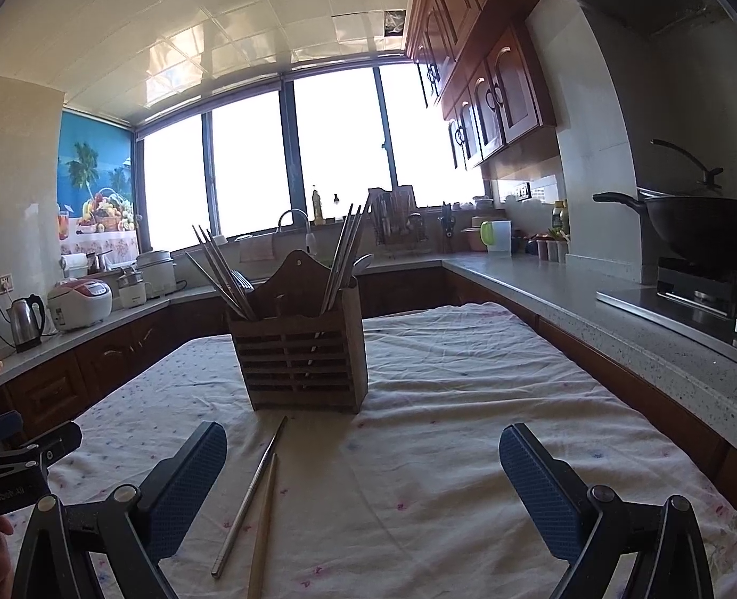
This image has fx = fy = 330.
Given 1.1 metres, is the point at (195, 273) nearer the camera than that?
no

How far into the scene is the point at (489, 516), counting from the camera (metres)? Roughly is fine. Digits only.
0.17

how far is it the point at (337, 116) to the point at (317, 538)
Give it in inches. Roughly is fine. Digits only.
94

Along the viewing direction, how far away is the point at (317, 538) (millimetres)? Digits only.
177

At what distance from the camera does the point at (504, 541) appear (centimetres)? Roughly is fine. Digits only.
15

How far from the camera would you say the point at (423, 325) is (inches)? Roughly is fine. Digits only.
26

